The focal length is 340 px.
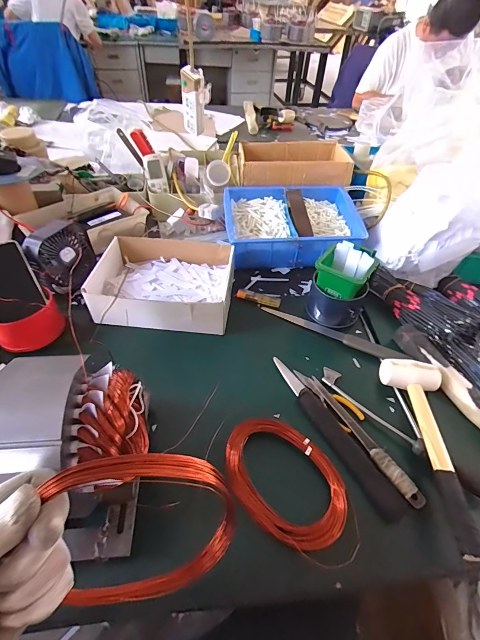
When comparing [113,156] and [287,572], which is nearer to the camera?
[287,572]

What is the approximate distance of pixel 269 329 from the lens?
0.62 meters

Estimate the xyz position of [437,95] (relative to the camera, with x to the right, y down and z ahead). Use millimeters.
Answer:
(414, -471, 702)

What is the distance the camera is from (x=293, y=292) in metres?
0.69

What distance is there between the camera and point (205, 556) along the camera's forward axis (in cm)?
27.3

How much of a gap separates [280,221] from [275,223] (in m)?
0.01

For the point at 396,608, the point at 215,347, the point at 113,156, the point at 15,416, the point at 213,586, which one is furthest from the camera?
the point at 113,156

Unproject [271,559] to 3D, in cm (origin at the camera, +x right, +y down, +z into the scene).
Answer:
(3.5, 27.2, 38.1)

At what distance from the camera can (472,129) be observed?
2.491 feet

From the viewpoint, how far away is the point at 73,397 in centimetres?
29.6

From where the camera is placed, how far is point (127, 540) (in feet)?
1.17

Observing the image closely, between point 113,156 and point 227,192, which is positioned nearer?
point 227,192

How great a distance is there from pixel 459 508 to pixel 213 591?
0.29m

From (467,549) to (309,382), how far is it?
0.851ft

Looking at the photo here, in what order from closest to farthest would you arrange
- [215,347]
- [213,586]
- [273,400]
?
1. [213,586]
2. [273,400]
3. [215,347]

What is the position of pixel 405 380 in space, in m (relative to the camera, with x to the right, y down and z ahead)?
(0.248, 0.091, 0.504)

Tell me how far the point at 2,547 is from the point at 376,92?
85.86 inches

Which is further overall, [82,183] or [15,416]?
[82,183]

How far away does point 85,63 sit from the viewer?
2.09 meters

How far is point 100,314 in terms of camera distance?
569 millimetres

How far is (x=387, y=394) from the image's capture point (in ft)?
1.72

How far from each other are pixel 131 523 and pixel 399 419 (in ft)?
1.27

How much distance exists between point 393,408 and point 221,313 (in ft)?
1.01
